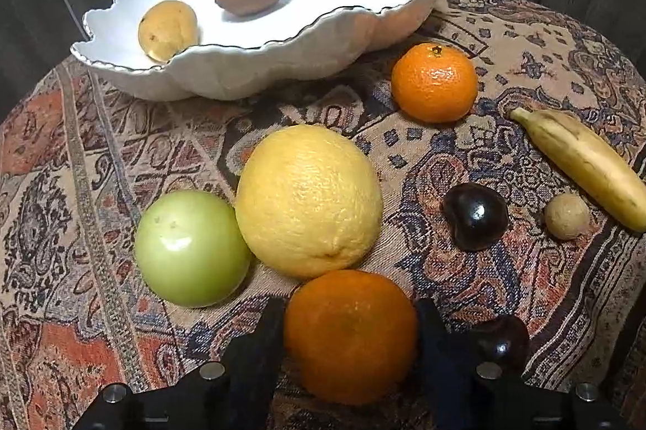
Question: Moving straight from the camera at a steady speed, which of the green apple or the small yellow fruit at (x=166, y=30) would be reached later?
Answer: the small yellow fruit

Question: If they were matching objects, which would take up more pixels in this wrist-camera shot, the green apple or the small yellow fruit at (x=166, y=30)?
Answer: the green apple

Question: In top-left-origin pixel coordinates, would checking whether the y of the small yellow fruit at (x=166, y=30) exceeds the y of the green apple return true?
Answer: no

